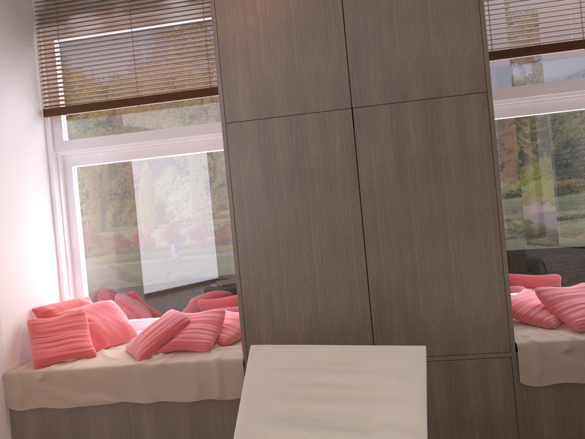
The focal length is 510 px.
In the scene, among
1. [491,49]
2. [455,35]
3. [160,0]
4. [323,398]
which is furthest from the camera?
[160,0]

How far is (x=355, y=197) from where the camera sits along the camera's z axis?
265 cm

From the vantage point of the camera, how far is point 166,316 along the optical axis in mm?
3092

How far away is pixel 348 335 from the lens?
2.66m

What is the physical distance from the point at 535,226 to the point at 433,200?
1.04 metres

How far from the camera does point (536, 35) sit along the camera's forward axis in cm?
314

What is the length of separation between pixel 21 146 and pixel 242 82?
1584 mm

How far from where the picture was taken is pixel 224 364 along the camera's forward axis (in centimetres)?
273

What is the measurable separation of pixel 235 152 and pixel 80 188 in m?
1.50

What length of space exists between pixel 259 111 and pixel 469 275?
1.39 m

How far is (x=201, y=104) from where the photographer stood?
11.2 ft

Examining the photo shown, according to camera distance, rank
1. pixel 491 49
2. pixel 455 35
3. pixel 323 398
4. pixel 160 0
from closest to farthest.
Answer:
1. pixel 323 398
2. pixel 455 35
3. pixel 491 49
4. pixel 160 0

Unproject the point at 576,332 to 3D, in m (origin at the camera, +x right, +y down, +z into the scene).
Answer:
(1.46, 0.58, 2.61)

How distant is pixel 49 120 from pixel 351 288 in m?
2.42

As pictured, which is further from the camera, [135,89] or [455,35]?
[135,89]

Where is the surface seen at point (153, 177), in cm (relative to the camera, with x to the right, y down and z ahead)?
(-97, -29, 354)

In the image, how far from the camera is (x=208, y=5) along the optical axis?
11.1ft

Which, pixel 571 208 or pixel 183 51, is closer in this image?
pixel 571 208

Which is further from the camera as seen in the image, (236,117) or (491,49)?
(491,49)

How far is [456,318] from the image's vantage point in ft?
8.50

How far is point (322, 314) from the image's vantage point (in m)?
2.68

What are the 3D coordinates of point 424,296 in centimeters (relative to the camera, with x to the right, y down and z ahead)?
(68, 40, 261)

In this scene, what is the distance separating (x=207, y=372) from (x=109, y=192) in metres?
1.56
